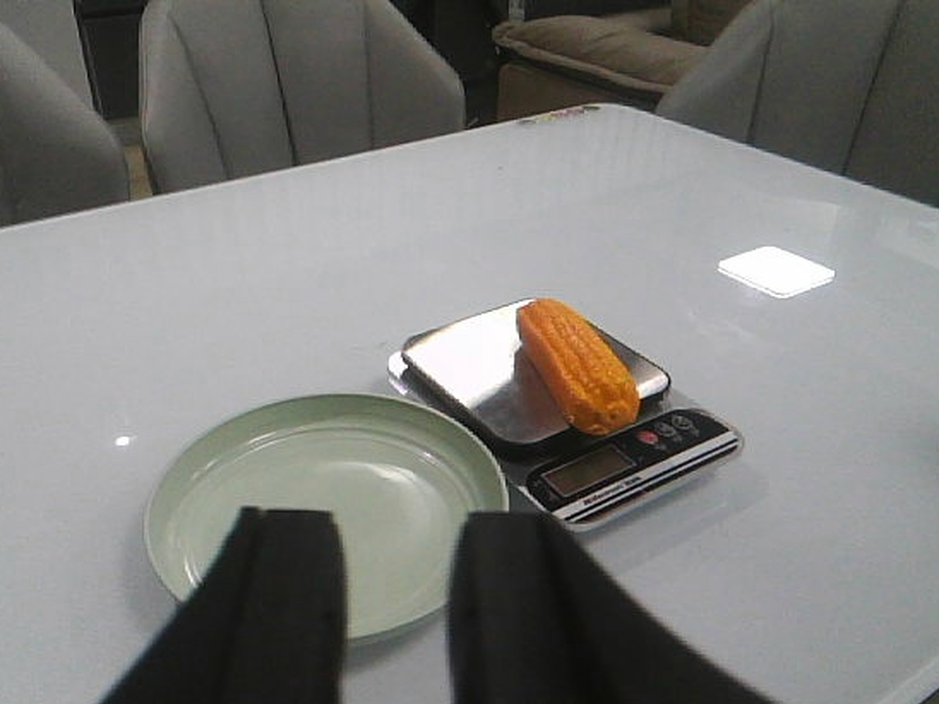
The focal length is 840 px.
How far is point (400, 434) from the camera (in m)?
0.532
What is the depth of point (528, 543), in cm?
10.2
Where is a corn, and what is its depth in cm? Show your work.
Location: (592, 386)
Edge pixels: (546, 383), (607, 346)
Span in the image = √((607 − 546)² + (383 − 346)²) = 71 px
True span ≈ 4.2 cm
Depth = focal length × true span ÷ span in the image = 840 × 4.2 ÷ 71 = 49.7 cm
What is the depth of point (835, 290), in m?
0.714
